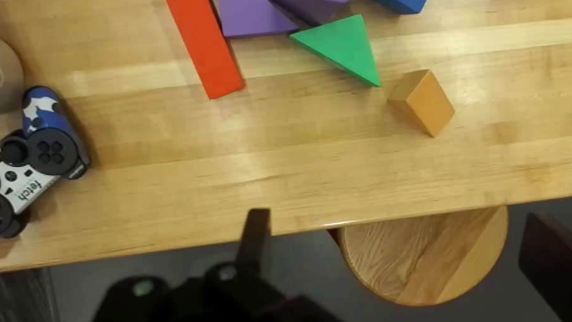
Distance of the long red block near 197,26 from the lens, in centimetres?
44.6
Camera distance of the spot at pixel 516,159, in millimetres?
523
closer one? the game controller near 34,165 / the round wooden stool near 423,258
game controller
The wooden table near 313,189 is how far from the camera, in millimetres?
519
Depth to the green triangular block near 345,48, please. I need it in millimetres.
455
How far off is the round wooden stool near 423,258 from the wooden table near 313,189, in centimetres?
45.0
